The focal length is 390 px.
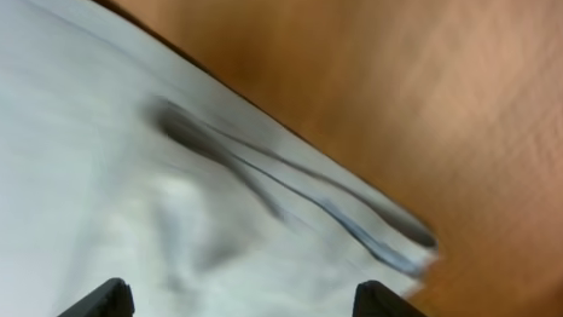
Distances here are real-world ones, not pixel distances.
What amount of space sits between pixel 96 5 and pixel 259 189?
8.1 centimetres

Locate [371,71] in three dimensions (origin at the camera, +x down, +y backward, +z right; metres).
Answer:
(-0.026, -0.119, 0.026)

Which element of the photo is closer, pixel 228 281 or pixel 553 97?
pixel 553 97

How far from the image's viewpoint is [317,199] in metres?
0.147

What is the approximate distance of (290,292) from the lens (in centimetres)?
17.8

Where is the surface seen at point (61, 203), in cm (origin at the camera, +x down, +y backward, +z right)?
(1.8, -15.0, -8.9)

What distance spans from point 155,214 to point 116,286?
72mm

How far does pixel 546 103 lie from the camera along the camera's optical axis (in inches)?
4.92

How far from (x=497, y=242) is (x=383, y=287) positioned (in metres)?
0.092

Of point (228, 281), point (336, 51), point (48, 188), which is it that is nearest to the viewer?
point (336, 51)

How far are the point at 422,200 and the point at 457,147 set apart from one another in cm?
2.4

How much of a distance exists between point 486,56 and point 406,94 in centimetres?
2.3

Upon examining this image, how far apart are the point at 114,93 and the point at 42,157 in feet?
0.140

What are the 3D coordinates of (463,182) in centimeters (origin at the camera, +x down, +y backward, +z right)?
(0.8, -14.2, 6.2)

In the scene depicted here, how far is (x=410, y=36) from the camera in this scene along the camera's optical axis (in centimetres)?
11.3

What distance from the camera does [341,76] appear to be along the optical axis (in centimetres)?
12.0

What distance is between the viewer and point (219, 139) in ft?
0.436

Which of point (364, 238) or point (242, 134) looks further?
point (364, 238)

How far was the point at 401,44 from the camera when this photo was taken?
115mm

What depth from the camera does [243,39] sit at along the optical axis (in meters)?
0.113

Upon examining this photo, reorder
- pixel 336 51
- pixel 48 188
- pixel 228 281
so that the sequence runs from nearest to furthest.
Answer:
pixel 336 51 < pixel 48 188 < pixel 228 281

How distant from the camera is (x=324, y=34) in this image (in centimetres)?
11.3

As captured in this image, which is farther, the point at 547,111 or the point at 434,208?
the point at 434,208
